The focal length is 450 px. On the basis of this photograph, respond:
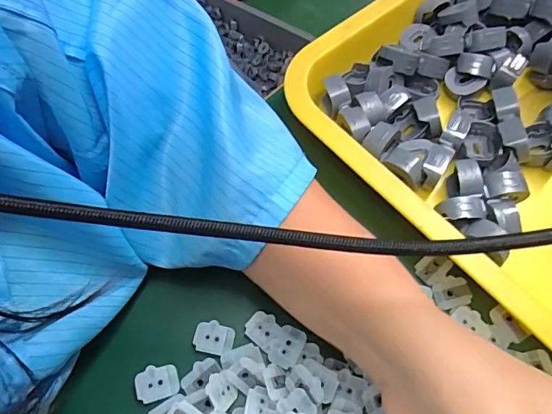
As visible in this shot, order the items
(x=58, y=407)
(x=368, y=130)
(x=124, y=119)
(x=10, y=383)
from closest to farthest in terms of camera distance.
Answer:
(x=10, y=383) < (x=124, y=119) < (x=58, y=407) < (x=368, y=130)

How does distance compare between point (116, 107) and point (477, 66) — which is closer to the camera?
point (116, 107)

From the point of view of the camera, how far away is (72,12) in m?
0.20

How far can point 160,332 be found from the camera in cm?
25.2

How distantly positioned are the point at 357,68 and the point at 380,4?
0.05 meters

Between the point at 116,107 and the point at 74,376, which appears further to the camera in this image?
the point at 74,376

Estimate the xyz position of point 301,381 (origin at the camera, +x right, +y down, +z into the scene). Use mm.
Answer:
(13, 88, 226)

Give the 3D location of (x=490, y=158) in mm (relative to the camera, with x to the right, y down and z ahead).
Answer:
(135, -30, 278)

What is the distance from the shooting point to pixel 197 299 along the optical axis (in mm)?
262

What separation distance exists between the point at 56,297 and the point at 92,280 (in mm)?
21

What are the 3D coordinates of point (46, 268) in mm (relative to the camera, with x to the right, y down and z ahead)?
(-106, 28, 207)

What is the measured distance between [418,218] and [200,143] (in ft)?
0.41

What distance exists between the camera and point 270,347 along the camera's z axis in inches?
9.62

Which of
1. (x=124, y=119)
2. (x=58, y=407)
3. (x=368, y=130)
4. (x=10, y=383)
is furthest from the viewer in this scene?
(x=368, y=130)

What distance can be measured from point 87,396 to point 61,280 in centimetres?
6.9

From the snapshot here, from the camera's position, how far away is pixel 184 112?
23.2 centimetres

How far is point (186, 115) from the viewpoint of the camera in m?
0.23

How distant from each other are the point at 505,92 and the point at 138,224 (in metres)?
0.26

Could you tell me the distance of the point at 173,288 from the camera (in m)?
0.27

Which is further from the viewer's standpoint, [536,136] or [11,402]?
[536,136]

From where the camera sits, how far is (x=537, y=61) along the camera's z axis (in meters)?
0.31

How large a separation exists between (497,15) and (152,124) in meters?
0.27

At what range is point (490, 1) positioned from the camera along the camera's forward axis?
1.084 ft
